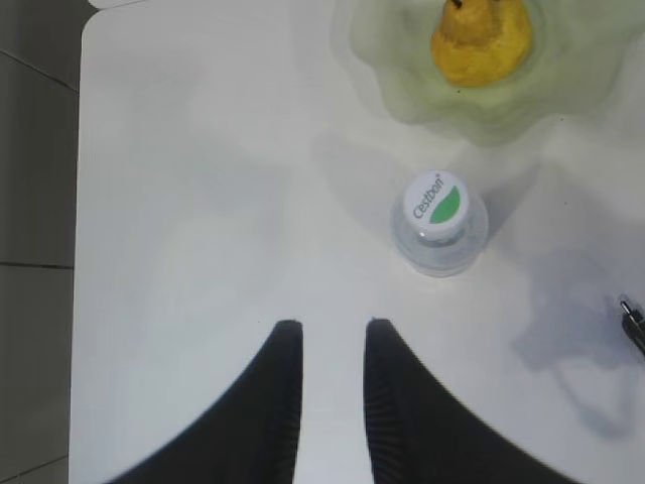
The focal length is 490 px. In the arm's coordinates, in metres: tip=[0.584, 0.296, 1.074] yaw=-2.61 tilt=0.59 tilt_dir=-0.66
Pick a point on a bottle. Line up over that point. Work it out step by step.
Bottle: pixel (439, 221)
Spot straight below the gripper: (414, 328)
Error right in the image ≈ 0.026 m
Error up in the image ≈ 0.056 m
Image right, in the arm's axes = (cos(yaw), sin(yaw)) = (cos(-2.61), sin(-2.61)) = (-0.862, -0.507)
Image up, in the arm's axes = (-sin(yaw), cos(yaw)) = (0.507, -0.862)
Move = error right * image right + error up * image up = 0.026 * (-0.862, -0.507) + 0.056 * (0.507, -0.862) = (0.006, -0.061) m
Goal = tip + move = (0.584, 0.296) + (0.006, -0.061) = (0.590, 0.235) m
Distance to move = sqrt(0.006^2 + (-0.061)^2) = 0.061 m
Already lined up (within 0.02 m)? 0.061 >= 0.02, so no
